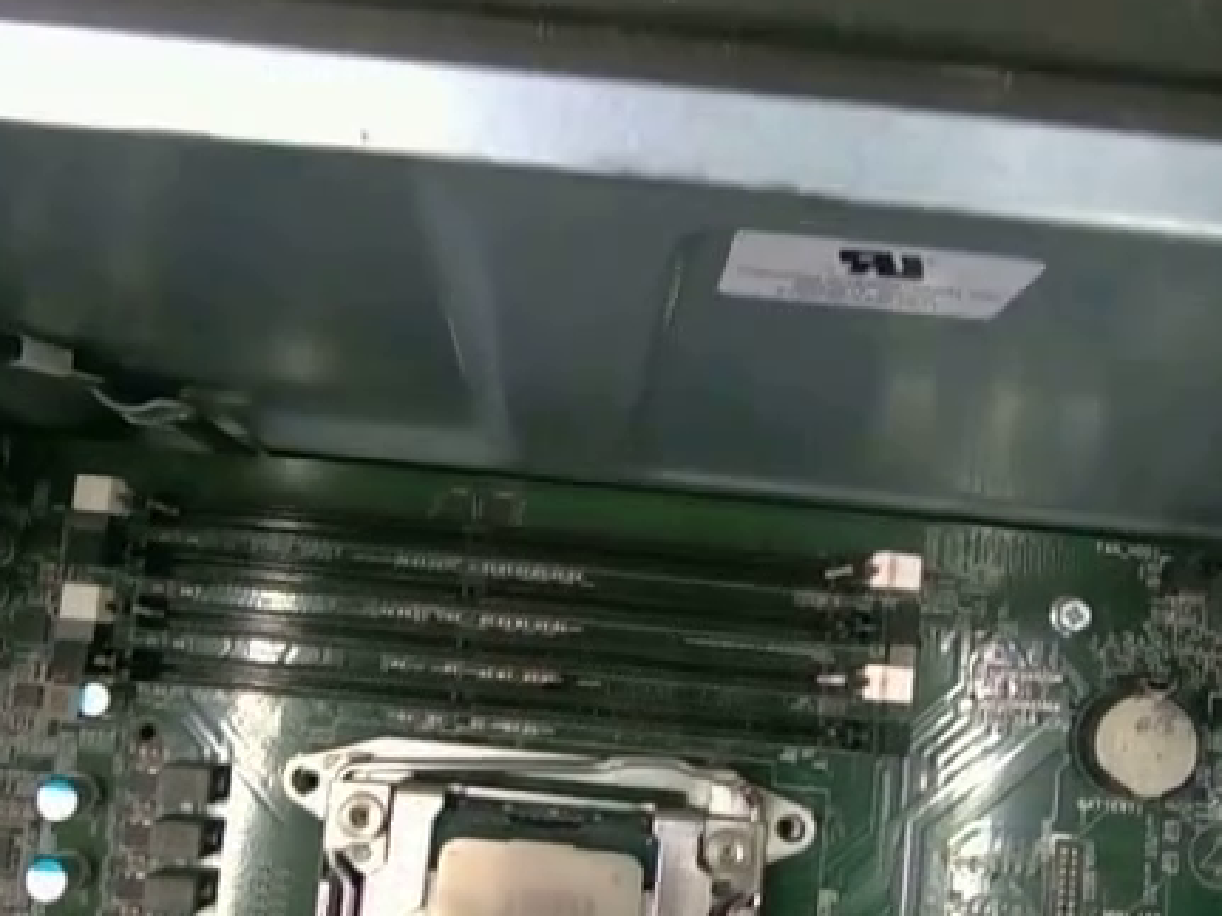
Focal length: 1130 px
A vertical partition drawn in the image halfway between the round coin battery at (x=1144, y=735) and the chip at (x=531, y=914) splits the picture in two. Which part holds the chip at (x=531, y=914): left or right? Return JSON. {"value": "left"}
Would someone who claims the round coin battery at (x=1144, y=735) lies right of the image centre be mistaken? Return JSON. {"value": "no"}
Discarding the one that sits higher in the picture, which of the chip at (x=531, y=914) or the round coin battery at (x=1144, y=735) is kept? Return JSON. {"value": "the chip"}
